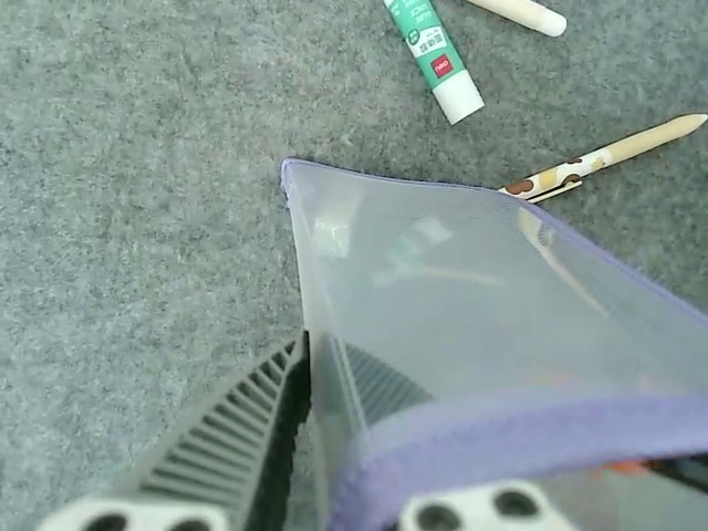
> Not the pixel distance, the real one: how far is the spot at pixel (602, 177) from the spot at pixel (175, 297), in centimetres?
24.1 cm
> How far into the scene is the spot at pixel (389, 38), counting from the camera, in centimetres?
26.0 cm
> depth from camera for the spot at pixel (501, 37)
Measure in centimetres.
26.9 cm
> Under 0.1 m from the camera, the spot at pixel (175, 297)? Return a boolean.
false
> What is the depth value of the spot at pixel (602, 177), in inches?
11.2 in
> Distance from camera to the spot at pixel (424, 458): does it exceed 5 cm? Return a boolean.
true
